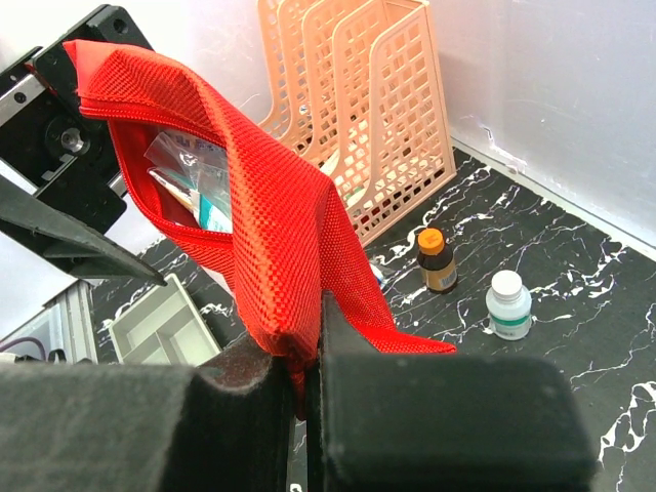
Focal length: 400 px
will need to grip the brown bottle at column 436, row 260, how wide is it
Use a full sentence.
Answer: Edge to edge, the brown bottle at column 436, row 260 spans 4.2 centimetres.
The red fabric and the brown bottle at column 436, row 260: which of them is farther from the lens? Use a full sentence.
Answer: Given the red fabric and the brown bottle at column 436, row 260, the farther one from the lens is the brown bottle.
Q: distance between the white-capped bottle at column 508, row 297 and the red fabric at column 292, row 248? Use a full sentence.
Answer: The white-capped bottle at column 508, row 297 and the red fabric at column 292, row 248 are 36.5 centimetres apart.
